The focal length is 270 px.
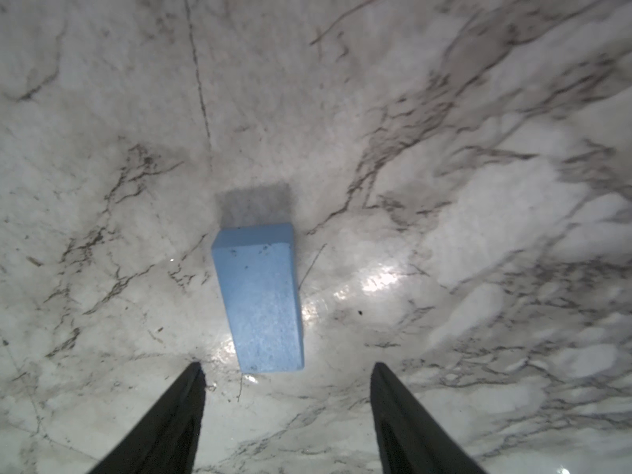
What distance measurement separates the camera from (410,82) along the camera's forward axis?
8.6cm

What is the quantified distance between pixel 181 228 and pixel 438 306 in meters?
0.116

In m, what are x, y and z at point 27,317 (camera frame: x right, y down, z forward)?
(-0.139, 0.036, 0.115)

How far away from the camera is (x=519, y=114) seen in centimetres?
9.3

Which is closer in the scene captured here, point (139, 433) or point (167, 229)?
point (139, 433)

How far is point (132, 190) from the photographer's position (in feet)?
0.306

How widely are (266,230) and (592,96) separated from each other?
114mm

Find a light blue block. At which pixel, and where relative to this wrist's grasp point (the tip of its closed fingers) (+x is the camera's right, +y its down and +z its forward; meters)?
(261, 303), offset (-0.011, -0.024, 0.006)

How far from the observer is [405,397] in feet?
0.259

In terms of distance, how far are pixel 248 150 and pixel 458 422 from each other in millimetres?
181

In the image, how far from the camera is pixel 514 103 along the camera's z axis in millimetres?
91

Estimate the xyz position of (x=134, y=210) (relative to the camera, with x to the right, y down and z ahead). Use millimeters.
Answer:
(-71, -10, 96)

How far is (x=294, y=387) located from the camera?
0.146 m

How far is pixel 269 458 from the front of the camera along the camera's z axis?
0.174m

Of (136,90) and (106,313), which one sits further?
(106,313)

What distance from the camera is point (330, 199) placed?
10.1 cm

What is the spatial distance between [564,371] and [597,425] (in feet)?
0.175
